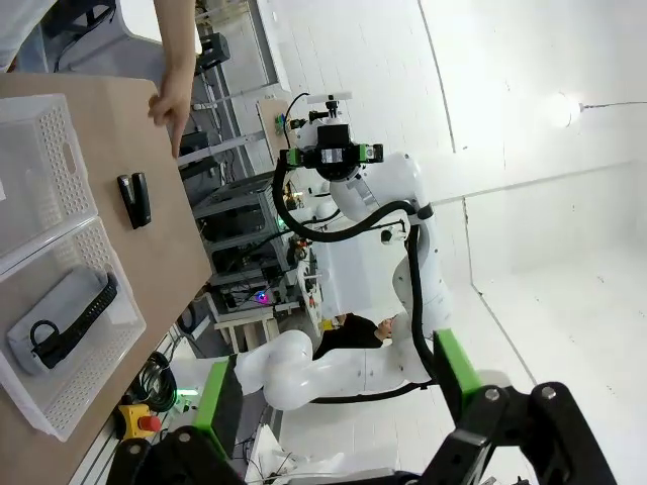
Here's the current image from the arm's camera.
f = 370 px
Estimate the camera's range to the spot at 151,244. Give it in metres. Answer: 0.78 meters
Find the depth of the spot at 420,81. Give it in metres. Answer: 3.29 meters
The spot at 112,51 — depth? Give it in metres. Answer: 1.85 meters
Find the depth of the spot at 387,410. Give it in metres. Answer: 2.90 meters
